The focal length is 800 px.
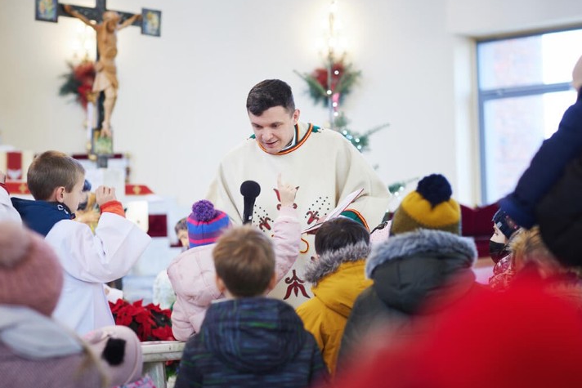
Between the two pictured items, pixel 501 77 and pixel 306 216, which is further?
pixel 501 77

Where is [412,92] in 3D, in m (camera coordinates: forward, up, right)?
(10.28, 1.30, 1.55)

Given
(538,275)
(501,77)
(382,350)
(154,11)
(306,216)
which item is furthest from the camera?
(501,77)

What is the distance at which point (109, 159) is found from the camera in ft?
35.0

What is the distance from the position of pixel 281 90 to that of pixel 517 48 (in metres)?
7.27

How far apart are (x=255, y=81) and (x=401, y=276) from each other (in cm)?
889

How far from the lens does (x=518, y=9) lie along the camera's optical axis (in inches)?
381

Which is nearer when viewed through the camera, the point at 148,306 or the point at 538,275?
the point at 538,275

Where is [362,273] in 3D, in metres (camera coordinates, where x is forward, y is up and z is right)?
(2.76, -0.27, 0.25)

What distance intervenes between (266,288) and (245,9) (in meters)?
9.15

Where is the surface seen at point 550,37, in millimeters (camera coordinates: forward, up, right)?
(9861, 1923, 3180)

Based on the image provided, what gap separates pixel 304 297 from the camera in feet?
12.4

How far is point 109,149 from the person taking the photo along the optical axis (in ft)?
29.2

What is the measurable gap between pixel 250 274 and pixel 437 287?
0.52 metres

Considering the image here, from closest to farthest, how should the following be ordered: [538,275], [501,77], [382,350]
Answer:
1. [382,350]
2. [538,275]
3. [501,77]

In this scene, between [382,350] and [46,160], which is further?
[46,160]

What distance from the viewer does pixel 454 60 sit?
10159mm

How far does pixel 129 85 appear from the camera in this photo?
440 inches

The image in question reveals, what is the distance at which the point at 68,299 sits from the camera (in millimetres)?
3173

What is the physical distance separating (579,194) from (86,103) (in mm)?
9871

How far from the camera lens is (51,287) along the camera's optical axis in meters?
1.95

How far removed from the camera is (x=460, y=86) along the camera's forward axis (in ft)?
33.8

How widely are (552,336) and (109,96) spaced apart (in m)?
8.64
